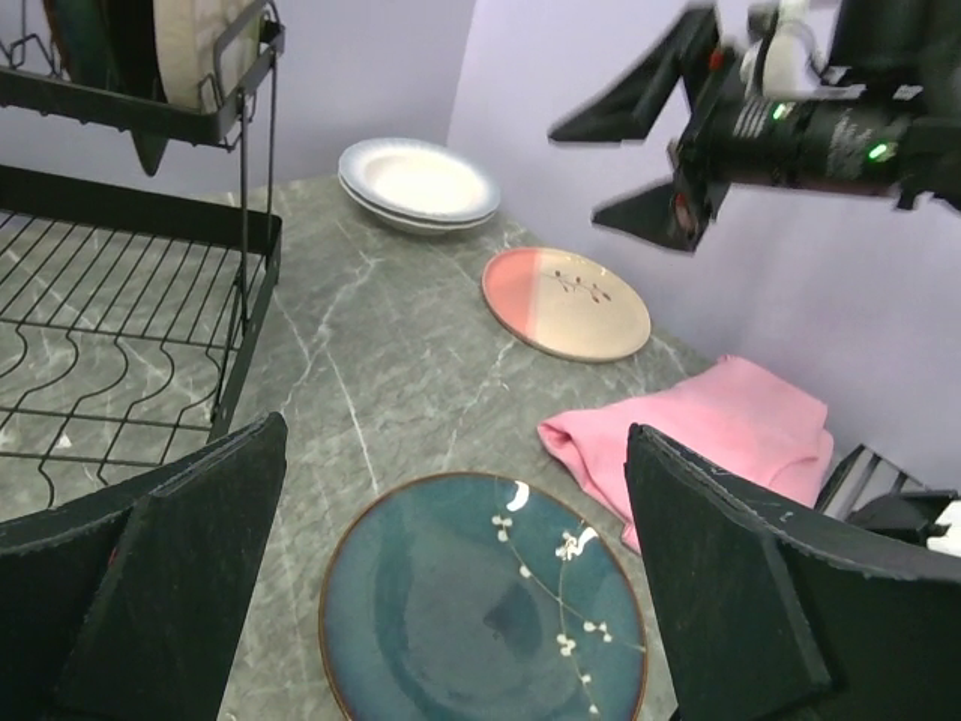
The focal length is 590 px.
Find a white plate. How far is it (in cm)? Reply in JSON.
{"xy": [415, 179], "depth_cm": 79.5}
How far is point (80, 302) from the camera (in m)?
0.521
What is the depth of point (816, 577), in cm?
6.6
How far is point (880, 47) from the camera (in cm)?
30.4
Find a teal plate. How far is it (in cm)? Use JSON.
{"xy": [475, 601], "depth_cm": 40.1}
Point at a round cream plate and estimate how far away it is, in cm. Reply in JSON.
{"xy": [556, 299], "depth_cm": 71.1}
